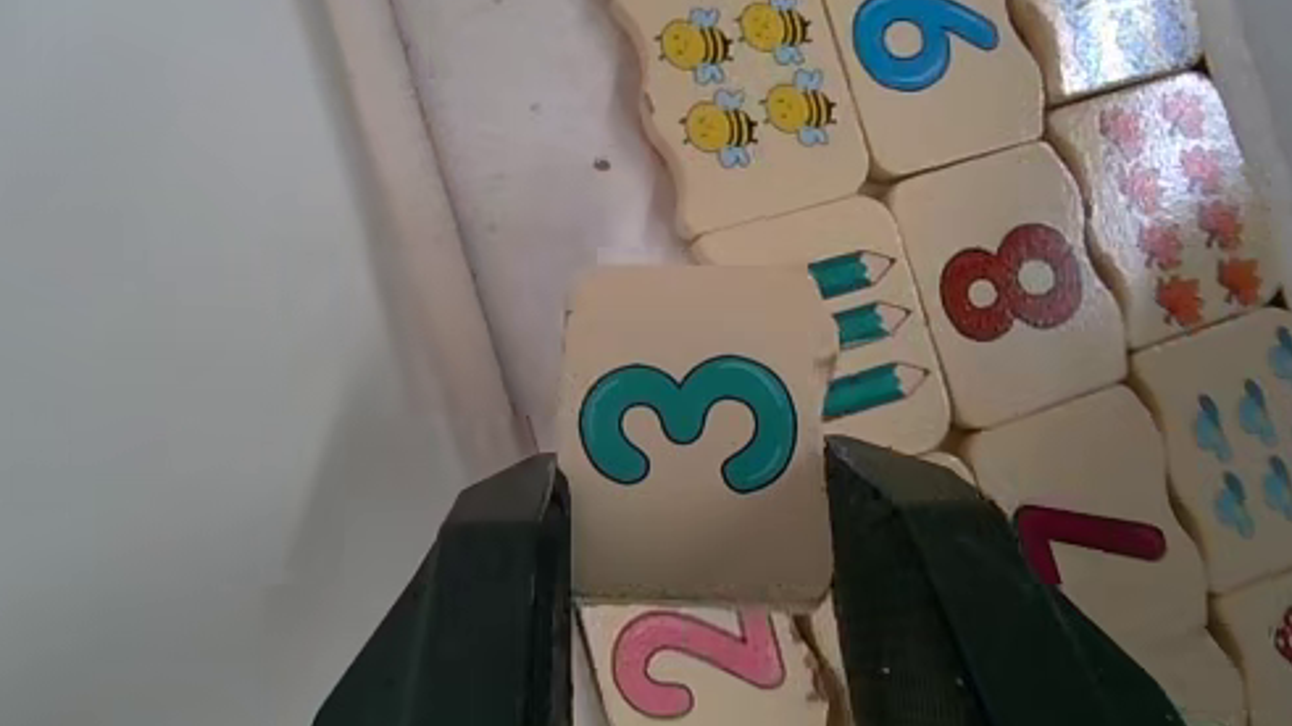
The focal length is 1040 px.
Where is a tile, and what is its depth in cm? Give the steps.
Pixel: (1027, 327)
Edge pixels: (973, 162), (1048, 403)
Size in the image = sqrt((1048 - 973)**2 + (403 - 162)**2) = 252 px
True size ~ 3.5 cm
Distance = focal length * true size / size in the image = 1040 * 3.5 / 252 = 14.4 cm
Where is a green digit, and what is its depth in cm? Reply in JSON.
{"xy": [682, 406], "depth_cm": 9.9}
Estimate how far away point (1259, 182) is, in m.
0.150
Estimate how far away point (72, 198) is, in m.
0.129
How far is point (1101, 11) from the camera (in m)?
0.146
